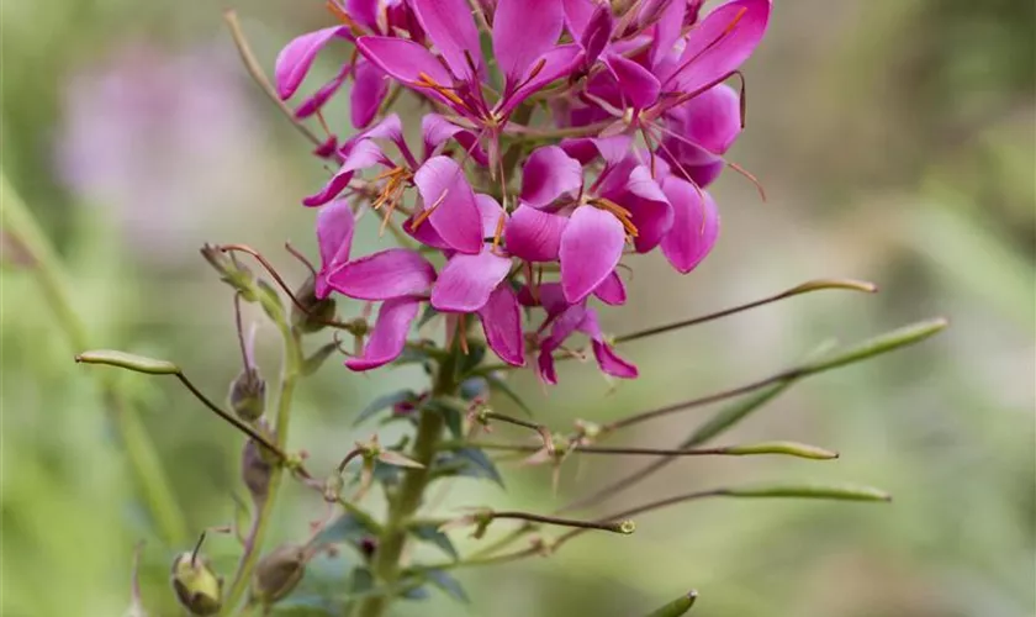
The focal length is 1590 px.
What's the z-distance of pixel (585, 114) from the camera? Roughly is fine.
12 inches.
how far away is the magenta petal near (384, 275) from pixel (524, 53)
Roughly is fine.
2 inches.
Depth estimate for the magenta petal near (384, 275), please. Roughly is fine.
11 inches.
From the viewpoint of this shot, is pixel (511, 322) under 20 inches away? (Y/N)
Y.
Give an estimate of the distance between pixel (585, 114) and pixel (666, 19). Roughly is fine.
1 inch.
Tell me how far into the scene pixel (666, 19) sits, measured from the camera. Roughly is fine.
11 inches.
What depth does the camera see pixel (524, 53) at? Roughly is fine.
11 inches.
